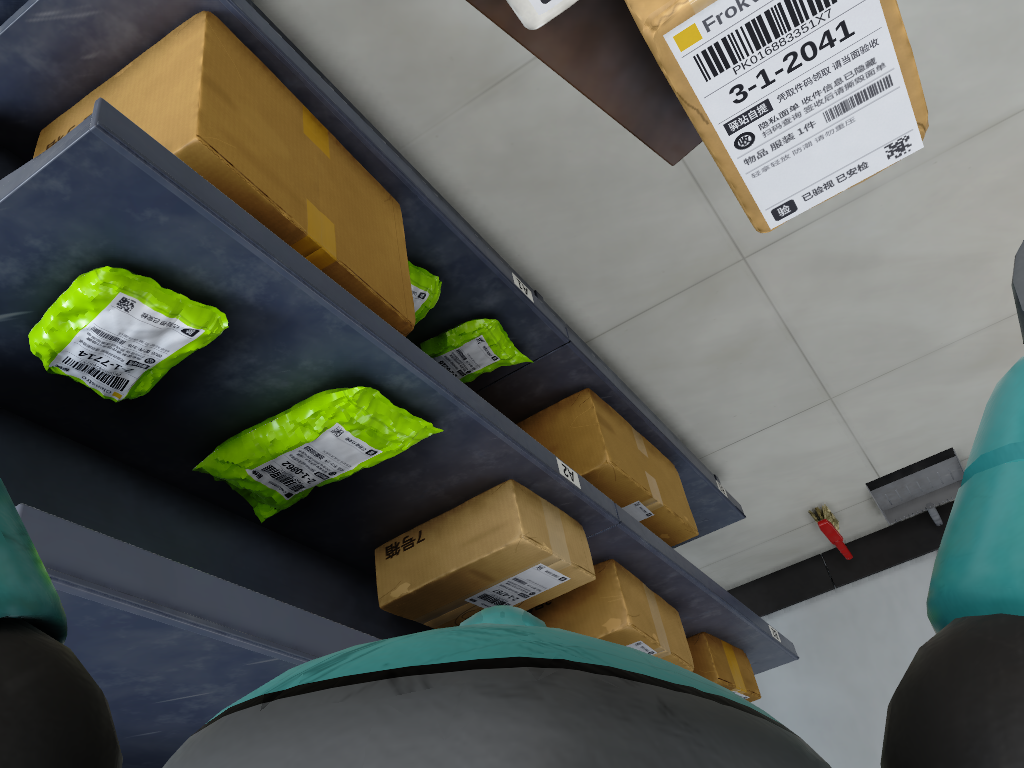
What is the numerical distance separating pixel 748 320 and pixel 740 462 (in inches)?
22.17

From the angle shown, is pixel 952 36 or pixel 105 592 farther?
pixel 952 36

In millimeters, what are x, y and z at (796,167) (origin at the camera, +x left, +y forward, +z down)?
(-130, 405, -99)

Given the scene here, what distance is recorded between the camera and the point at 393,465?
3.597 feet

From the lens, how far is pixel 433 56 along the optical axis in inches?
48.16

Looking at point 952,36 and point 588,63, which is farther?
point 952,36

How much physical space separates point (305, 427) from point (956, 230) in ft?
4.402

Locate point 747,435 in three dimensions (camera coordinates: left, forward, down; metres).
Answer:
(-0.571, 2.149, 0.125)

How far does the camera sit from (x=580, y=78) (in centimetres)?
45.5

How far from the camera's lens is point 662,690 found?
3.5cm

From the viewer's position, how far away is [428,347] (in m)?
1.457

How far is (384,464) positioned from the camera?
1.091 meters

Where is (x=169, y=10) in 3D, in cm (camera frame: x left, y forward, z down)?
(37.6, 97.3, -41.0)

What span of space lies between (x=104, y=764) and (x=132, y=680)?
0.585 m

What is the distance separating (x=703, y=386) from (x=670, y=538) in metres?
0.355

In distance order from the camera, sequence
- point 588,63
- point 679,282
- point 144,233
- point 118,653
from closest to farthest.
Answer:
point 588,63, point 118,653, point 144,233, point 679,282

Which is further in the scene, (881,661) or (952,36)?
(881,661)

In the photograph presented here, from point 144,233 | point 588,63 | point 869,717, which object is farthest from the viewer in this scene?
point 869,717

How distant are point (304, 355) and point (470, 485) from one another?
33.9 cm

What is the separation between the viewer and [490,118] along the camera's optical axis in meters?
1.318

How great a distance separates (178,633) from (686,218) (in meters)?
1.213

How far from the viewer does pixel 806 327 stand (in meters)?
1.851

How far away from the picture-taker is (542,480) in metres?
1.184
